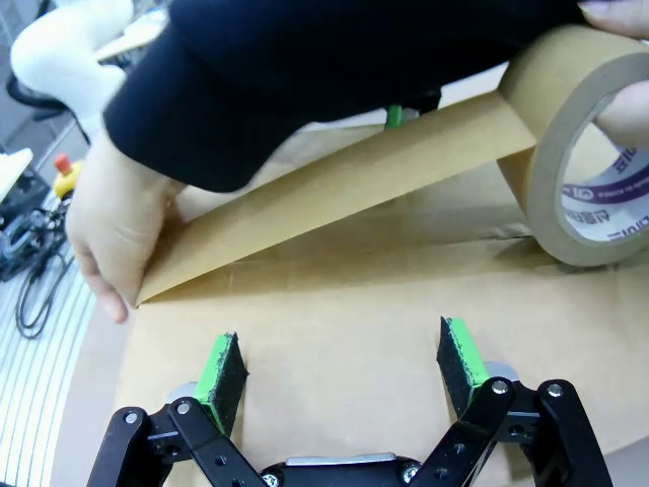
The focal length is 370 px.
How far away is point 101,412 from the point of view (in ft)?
0.824

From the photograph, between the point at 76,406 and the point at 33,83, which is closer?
the point at 76,406

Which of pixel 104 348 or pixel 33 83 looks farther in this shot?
pixel 33 83

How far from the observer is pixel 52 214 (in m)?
0.617

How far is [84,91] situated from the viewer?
0.441 meters

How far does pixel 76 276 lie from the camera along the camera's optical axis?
0.550 metres

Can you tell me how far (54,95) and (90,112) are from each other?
72 mm

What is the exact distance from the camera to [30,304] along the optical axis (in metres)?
0.525

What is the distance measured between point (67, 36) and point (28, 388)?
52.9 centimetres

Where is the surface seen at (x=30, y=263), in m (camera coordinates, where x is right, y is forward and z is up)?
(-0.579, 0.565, -0.023)

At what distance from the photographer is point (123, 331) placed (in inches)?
11.90

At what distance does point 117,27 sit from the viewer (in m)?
0.468

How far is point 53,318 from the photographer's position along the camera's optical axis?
1.646ft

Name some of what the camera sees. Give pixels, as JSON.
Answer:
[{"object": "cardboard", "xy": [335, 294]}, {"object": "tape roll", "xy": [578, 152]}]

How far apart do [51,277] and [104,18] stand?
462 millimetres

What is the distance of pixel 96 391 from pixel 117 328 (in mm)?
65

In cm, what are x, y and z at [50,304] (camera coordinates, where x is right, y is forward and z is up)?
(-47.9, 51.5, -9.2)
